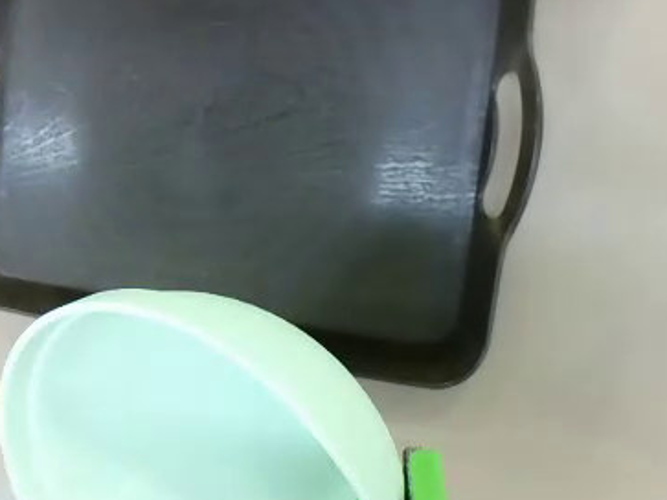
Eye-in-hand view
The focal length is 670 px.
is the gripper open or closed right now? i can't tell for sure, since only a bit of what may be the gripper is in view.
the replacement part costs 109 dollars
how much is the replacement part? 109 dollars
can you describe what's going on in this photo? a dark tray with a cutout handle sits on a plain light surface. a pale mint bowl is in front of it at the bottom of the view, with a bright green piece right beside it that may be part of the gripper.
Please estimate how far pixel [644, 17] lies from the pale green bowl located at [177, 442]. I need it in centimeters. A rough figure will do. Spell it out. thirty-four centimetres
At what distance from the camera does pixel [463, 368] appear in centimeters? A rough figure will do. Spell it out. thirty-seven centimetres
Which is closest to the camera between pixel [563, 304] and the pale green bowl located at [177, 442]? the pale green bowl located at [177, 442]
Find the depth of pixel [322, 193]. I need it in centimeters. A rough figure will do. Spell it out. forty centimetres
